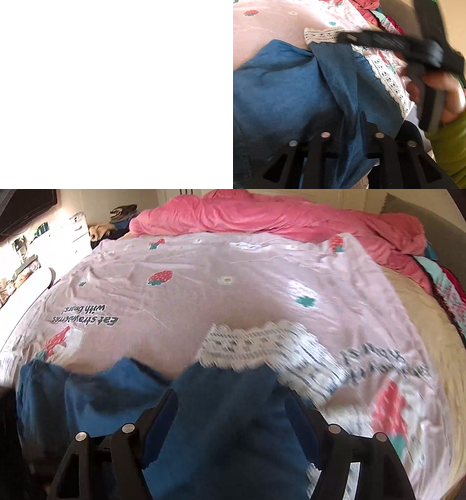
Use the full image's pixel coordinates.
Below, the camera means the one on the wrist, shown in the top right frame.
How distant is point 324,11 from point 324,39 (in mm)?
292

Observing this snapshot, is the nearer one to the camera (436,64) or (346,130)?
(436,64)

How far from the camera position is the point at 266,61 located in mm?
102

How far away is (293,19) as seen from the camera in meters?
0.210

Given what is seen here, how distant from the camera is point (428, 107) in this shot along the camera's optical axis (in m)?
0.120

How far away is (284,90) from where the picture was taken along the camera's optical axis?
10.1 centimetres

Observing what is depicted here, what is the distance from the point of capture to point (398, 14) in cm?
105.1

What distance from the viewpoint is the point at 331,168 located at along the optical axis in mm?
91

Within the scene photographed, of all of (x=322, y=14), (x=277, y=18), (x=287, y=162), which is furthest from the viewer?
(x=322, y=14)

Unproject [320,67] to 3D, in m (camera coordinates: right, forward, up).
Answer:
(-0.040, 0.138, 0.037)

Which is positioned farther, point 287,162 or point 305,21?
point 305,21

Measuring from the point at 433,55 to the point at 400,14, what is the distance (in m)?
1.604

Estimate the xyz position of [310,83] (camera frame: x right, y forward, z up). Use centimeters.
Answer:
(-4.9, 12.6, 1.4)

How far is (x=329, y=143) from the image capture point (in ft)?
0.243

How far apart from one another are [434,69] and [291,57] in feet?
0.601

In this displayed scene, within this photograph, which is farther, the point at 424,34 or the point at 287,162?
the point at 424,34

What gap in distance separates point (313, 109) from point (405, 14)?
1660mm

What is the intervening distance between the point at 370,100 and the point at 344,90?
2.55 inches

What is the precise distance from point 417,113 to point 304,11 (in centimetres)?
44.8

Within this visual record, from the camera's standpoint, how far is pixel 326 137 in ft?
0.253

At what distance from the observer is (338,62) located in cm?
16.4

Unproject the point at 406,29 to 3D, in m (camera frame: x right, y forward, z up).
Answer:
(0.756, 1.058, 0.865)

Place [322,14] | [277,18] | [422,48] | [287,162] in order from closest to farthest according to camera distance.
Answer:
[287,162] < [422,48] < [277,18] < [322,14]
